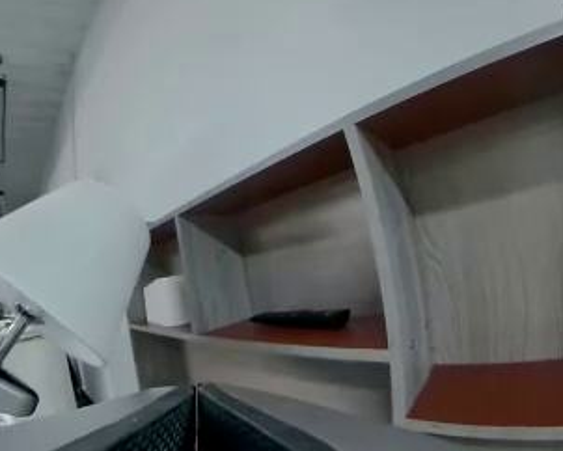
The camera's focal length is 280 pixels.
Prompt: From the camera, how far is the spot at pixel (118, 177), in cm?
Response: 100.0 centimetres.

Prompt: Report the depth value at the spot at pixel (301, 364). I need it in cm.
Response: Approximately 47.2 centimetres.

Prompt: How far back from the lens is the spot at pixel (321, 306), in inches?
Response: Close to 17.6 inches.

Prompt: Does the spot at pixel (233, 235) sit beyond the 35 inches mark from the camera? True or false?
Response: false

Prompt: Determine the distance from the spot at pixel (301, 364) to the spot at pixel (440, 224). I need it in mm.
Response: It comes to 316 millimetres.

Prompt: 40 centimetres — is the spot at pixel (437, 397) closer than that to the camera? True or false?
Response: true

